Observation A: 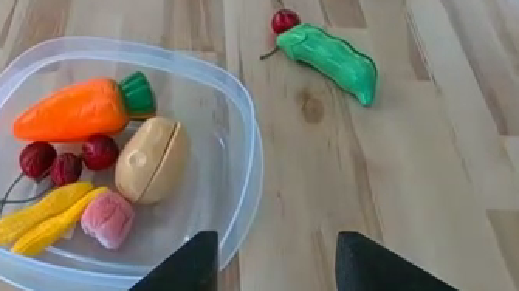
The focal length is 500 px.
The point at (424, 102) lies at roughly 43.0 centimetres from the camera.
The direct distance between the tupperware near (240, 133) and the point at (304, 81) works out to 8.5 centimetres.
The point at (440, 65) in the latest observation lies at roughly 46.4 centimetres from the camera.
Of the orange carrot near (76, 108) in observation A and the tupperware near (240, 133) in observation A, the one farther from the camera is the tupperware.
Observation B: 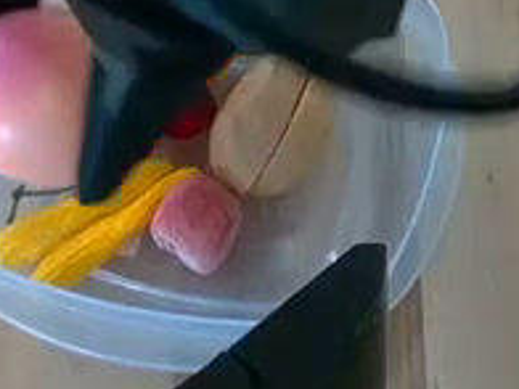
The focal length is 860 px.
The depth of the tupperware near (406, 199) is 33.1 centimetres.
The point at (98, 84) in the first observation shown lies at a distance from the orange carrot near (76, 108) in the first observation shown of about 2.2 centimetres.
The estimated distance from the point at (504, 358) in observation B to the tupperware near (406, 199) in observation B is 7.1 centimetres.
